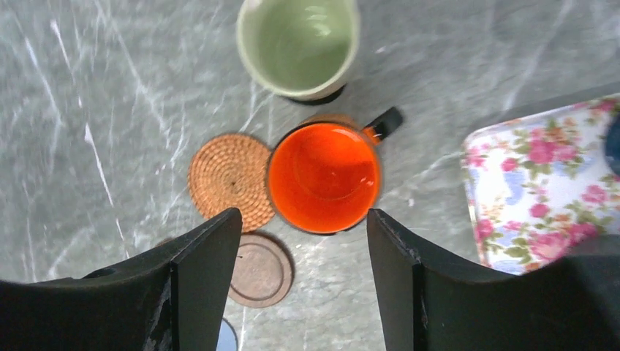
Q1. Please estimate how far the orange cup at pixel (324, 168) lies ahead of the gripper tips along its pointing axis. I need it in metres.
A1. 0.125 m

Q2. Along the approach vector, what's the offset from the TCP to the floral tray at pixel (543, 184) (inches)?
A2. 4.2 in

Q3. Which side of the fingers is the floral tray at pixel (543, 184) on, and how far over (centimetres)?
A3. 22.4 cm to the right

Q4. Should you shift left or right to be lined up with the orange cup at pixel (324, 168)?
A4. right

